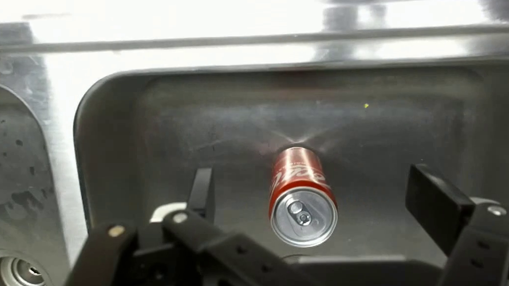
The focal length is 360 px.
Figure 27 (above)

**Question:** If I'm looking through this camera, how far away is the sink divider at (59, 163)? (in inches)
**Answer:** 10.6 in

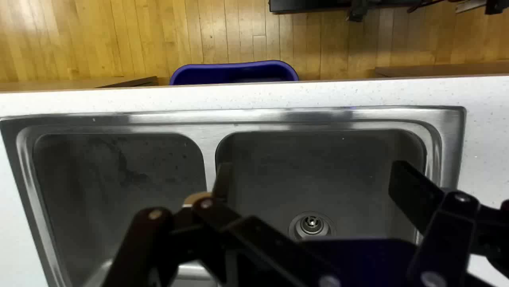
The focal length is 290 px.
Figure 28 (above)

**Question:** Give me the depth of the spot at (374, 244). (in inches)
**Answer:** 3.8 in

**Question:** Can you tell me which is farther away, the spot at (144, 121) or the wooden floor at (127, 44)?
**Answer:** the wooden floor at (127, 44)

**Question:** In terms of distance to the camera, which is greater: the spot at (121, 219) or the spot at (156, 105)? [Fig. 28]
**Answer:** the spot at (121, 219)

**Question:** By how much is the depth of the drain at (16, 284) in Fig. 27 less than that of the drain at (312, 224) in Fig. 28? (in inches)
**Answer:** 7.8 in

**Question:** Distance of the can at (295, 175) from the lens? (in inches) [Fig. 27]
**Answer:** 12.1 in

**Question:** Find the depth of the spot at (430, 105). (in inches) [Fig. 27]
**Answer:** 14.1 in

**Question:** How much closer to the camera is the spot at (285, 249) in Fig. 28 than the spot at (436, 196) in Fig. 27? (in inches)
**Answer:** 2.1 in

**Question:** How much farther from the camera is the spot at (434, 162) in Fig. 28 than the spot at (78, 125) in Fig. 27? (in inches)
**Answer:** 8.0 in

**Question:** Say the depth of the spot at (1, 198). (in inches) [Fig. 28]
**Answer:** 24.4 in

